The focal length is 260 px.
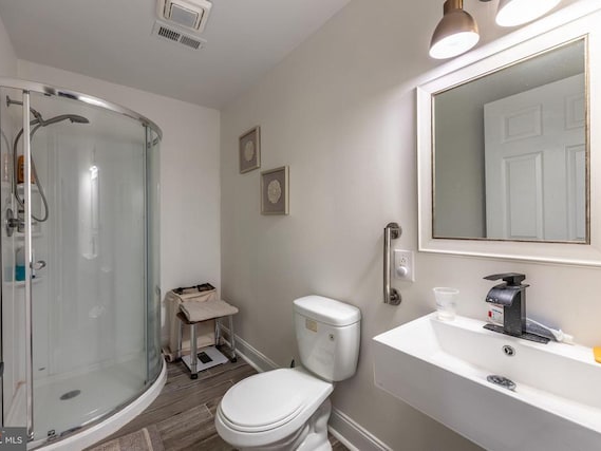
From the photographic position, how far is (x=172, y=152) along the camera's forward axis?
100.0 inches

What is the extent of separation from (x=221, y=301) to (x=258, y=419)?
1.48 metres

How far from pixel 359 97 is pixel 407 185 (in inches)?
22.1

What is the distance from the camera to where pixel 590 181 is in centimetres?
81

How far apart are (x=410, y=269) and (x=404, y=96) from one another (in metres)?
0.80

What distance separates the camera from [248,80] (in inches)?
87.5

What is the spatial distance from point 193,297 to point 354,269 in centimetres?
162

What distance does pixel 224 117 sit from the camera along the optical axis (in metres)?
2.72

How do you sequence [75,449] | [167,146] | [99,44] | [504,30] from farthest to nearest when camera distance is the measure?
[167,146]
[99,44]
[75,449]
[504,30]

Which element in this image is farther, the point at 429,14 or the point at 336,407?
the point at 336,407

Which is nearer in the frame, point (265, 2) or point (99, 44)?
point (265, 2)

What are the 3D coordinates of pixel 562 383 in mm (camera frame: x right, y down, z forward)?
(737, 447, 771)

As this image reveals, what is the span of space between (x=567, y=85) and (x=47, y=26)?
2.63 metres

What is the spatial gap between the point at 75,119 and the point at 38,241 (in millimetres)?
825

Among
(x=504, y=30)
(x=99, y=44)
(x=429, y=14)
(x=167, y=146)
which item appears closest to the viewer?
(x=504, y=30)

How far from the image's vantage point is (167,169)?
251 centimetres

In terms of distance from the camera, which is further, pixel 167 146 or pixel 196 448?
pixel 167 146

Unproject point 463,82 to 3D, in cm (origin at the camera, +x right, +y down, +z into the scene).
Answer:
(64, -56, 106)

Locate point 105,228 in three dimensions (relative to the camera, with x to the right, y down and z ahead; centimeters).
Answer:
(-143, 2, 187)

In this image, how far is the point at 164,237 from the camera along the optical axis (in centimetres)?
250

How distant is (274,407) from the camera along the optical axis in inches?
46.0

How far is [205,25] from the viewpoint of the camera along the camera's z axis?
1.59m

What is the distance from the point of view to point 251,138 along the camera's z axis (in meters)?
2.28
